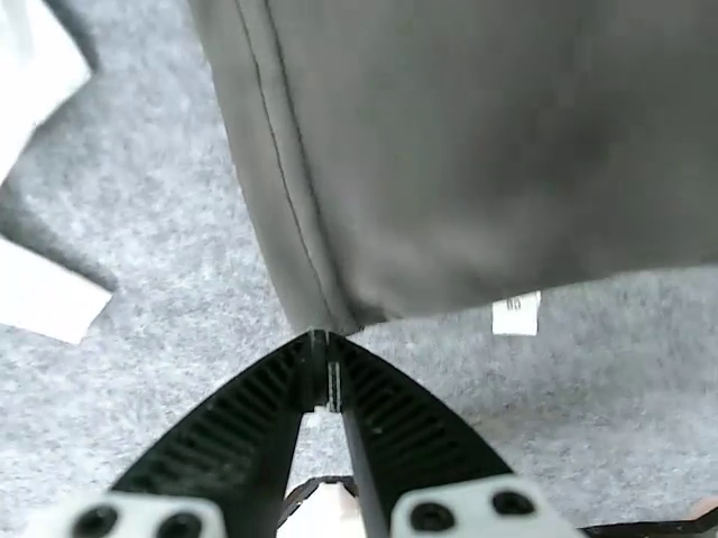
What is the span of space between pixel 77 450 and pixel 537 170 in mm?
216

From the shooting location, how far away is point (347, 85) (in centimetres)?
13.8

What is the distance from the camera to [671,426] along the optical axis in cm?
22.4

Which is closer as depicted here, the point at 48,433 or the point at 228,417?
the point at 228,417

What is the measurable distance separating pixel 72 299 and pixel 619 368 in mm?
203

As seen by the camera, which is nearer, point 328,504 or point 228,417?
point 228,417

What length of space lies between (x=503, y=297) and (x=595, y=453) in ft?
0.347

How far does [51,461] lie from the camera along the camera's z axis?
0.226m

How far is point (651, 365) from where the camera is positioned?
0.203 meters

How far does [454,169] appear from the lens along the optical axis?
0.153 meters

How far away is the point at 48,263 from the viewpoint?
160 mm

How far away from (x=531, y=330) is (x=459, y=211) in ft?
0.202

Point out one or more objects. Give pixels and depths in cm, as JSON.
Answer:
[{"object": "small white label", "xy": [515, 314], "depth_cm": 18.7}]

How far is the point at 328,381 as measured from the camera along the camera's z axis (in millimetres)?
122

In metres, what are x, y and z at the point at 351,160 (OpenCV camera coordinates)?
(0.002, -0.030, 0.150)

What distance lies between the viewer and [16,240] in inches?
6.37

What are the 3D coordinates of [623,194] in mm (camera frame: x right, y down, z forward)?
(86, -22, 159)

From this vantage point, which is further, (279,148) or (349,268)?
(349,268)
